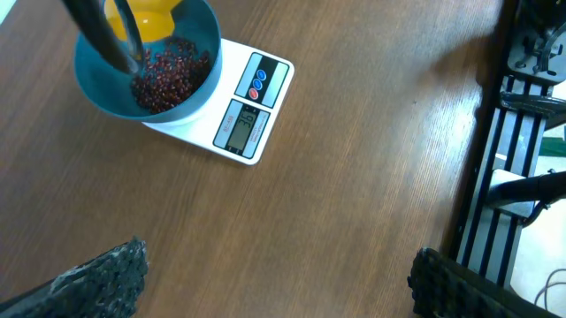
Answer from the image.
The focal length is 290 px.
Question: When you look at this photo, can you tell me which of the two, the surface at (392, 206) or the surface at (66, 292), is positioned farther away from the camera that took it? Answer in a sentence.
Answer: Of the pair the surface at (392, 206) and the surface at (66, 292), the one farther out is the surface at (392, 206).

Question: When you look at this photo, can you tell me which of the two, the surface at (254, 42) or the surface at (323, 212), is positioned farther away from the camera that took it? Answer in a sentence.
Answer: Of the pair the surface at (254, 42) and the surface at (323, 212), the one farther out is the surface at (254, 42).

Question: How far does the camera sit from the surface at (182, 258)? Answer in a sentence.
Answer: The range from the camera to the surface at (182, 258) is 0.363 m.

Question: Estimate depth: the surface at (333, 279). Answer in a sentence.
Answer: The image puts the surface at (333, 279) at a depth of 0.346 m.

